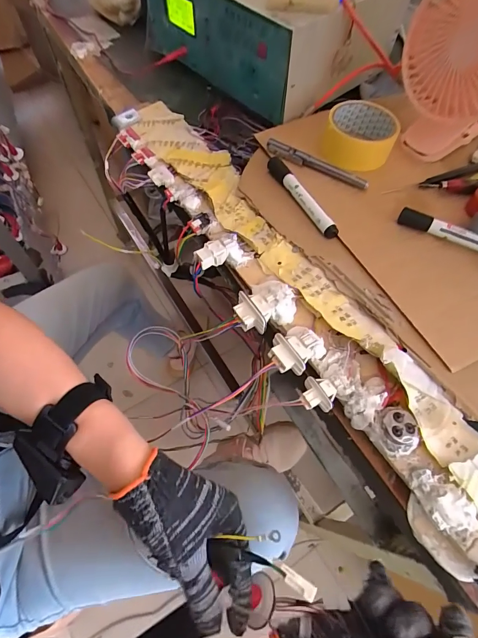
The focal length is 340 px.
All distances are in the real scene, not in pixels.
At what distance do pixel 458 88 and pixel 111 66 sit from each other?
53.2cm

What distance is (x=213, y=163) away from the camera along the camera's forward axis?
446 mm

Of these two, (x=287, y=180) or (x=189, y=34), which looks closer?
(x=287, y=180)

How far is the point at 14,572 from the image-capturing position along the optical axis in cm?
39.2

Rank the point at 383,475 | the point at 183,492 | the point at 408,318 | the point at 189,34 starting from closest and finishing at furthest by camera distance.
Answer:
the point at 183,492
the point at 383,475
the point at 408,318
the point at 189,34

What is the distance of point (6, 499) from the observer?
39.2 cm

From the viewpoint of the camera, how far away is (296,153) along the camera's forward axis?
1.441 feet

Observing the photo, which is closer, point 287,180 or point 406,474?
point 406,474

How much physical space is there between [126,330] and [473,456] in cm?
72.4

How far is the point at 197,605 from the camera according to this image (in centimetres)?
25.3

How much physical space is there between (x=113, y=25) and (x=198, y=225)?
1.790 ft

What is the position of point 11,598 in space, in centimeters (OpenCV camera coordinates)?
(-25.9, 31.8, 39.1)

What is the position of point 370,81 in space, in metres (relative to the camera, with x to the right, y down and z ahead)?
(0.227, -0.410, 0.593)

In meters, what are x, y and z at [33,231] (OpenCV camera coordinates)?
(-0.620, -0.264, 1.035)

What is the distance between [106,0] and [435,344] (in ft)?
2.786

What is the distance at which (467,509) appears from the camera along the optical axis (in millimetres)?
262

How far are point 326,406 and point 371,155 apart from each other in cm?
32.9

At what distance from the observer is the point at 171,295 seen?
1.074 m

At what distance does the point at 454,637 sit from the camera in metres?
0.237

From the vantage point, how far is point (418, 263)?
373 millimetres

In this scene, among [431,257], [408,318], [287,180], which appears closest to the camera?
[408,318]

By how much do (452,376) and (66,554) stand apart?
45.2 cm

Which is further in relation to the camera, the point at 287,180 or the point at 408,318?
the point at 287,180
